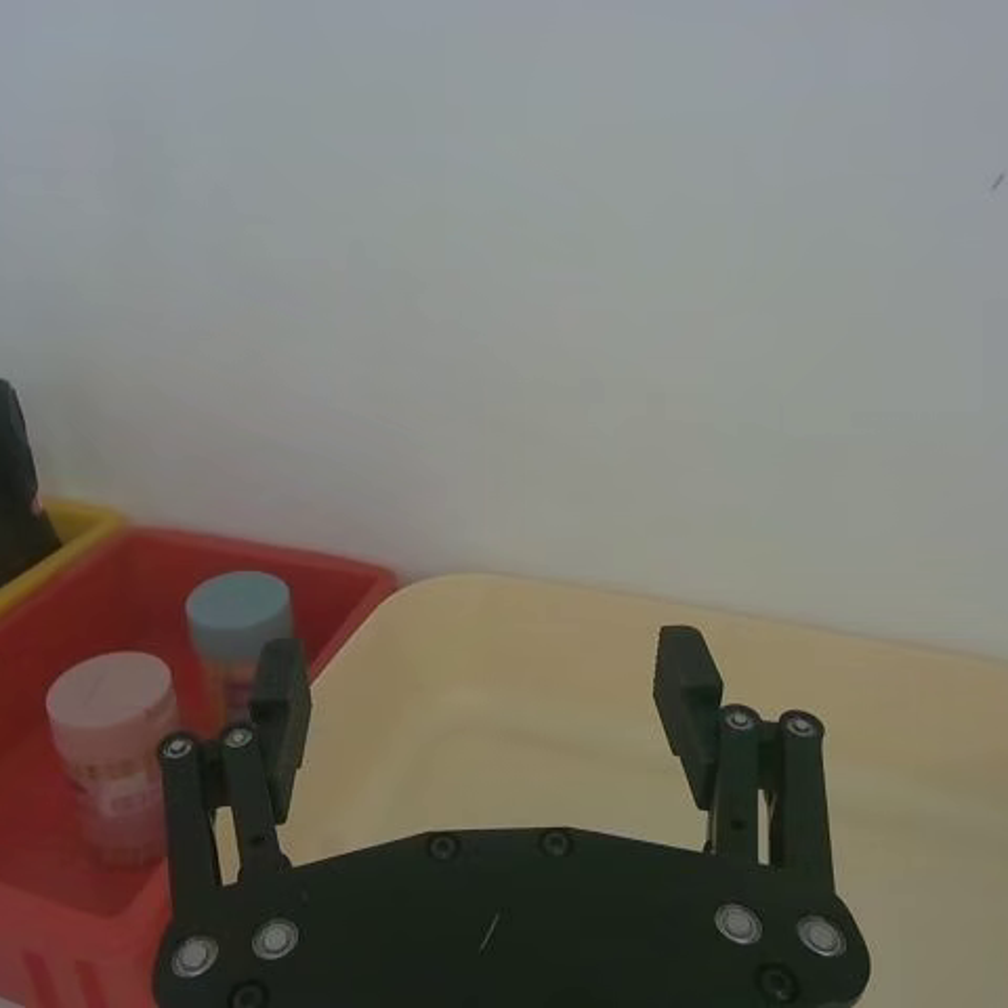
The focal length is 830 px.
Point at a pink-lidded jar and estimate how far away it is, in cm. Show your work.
Pixel: (112, 704)
Opposite edges: (100, 655), (147, 862)
Size in pixels = √((147 - 100)² + (862 - 655)²) = 212 px
Real size ≈ 9.2 cm
Depth = focal length × real size / size in pixels = 830 × 9.2 / 212 = 36.0 cm
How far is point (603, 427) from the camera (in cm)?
39.0
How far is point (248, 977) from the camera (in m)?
0.099
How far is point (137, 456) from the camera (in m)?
0.490
